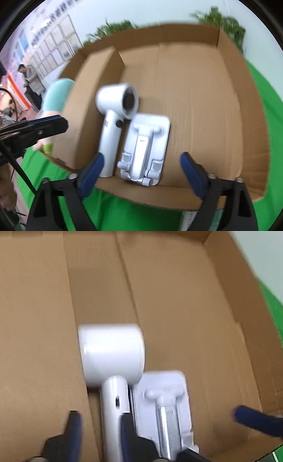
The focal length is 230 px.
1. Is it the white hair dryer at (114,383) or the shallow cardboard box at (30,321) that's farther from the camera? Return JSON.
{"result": "white hair dryer"}
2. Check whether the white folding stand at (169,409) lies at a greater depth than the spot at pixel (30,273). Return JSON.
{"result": true}
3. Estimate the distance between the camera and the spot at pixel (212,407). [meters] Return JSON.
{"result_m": 0.269}
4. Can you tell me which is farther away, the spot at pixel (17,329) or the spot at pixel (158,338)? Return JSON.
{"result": "spot at pixel (158,338)"}
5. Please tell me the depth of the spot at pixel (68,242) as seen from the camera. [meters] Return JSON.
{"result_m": 0.284}
